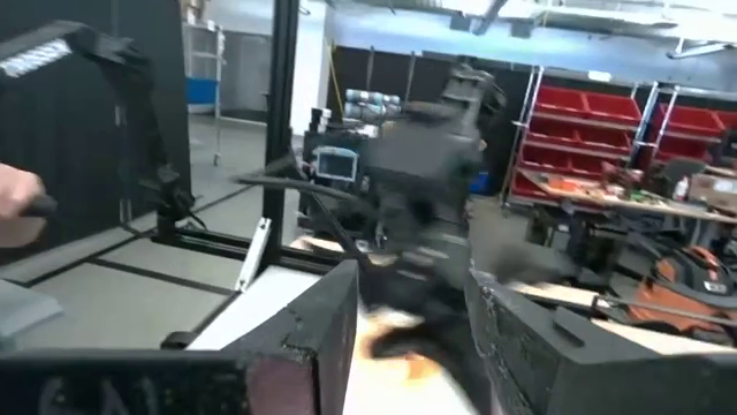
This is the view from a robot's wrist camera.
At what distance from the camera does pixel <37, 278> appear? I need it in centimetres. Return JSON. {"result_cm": 198.6}
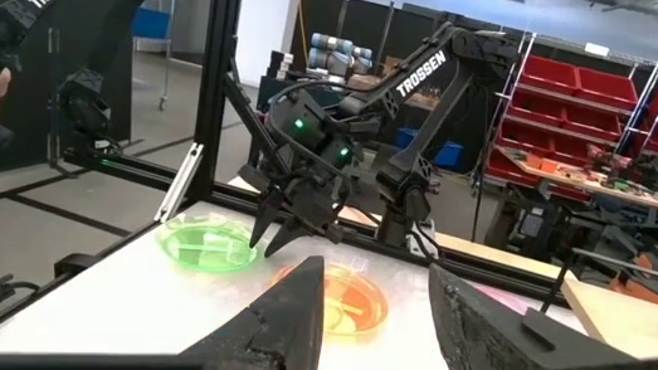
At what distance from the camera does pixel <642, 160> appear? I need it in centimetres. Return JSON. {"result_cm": 296.7}
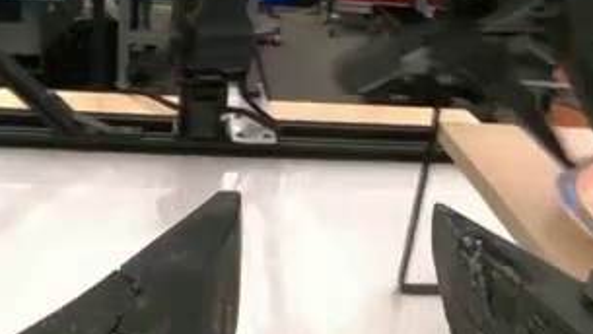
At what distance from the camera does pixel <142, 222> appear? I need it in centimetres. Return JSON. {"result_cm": 54.8}
